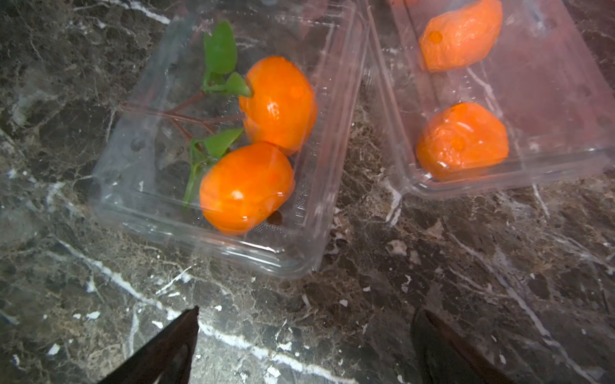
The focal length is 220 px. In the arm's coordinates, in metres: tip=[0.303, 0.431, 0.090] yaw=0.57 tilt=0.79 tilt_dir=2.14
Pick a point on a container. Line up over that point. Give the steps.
Container: pixel (310, 32)
Where the gripper would land: (305, 301)
Offset right in the image ~ 0.004 m
Offset up in the image ~ 0.246 m
Image right, in the arm's axes = (cos(yaw), sin(yaw)) = (cos(0.57), sin(0.57)) = (0.842, 0.540)
Image up, in the arm's axes = (-sin(yaw), cos(yaw)) = (-0.540, 0.842)
Move = offset right * image right + offset up * image up = 0.004 * (0.842, 0.540) + 0.246 * (-0.540, 0.842) = (-0.129, 0.209) m
Target = tip + move = (0.303, 0.431) + (-0.129, 0.209) = (0.174, 0.640) m
Length of the move = sqrt((-0.129)**2 + 0.209**2) = 0.246 m
Already lined up (within 0.02 m)? 0.246 >= 0.02, so no
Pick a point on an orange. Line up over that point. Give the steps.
Orange: pixel (280, 108)
Where the gripper would land: (305, 301)
Offset right in the image ~ -0.019 m
Offset up in the image ~ 0.121 m
Image right, in the arm's axes = (cos(yaw), sin(yaw)) = (cos(0.57), sin(0.57)) = (0.842, 0.540)
Image up, in the arm's axes = (-sin(yaw), cos(yaw)) = (-0.540, 0.842)
Move = offset right * image right + offset up * image up = -0.019 * (0.842, 0.540) + 0.121 * (-0.540, 0.842) = (-0.081, 0.092) m
Target = tip + move = (0.303, 0.431) + (-0.081, 0.092) = (0.222, 0.523) m
Length of the move = sqrt((-0.081)**2 + 0.092**2) = 0.123 m
Already lined up (within 0.02 m)? 0.123 >= 0.02, so no
